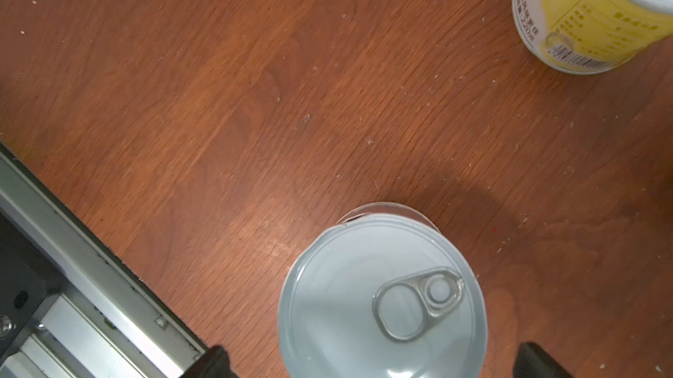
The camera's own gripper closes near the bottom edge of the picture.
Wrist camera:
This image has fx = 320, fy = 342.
Question: How much does the wrist need to advance for the fingertips to be even with the aluminium rail located at (99,278) (cm)?
Answer: 8.4 cm

Question: how far left-right is the aluminium rail located at (99,278) relative to the hand
Use cm.
Answer: 15.8 cm to the left

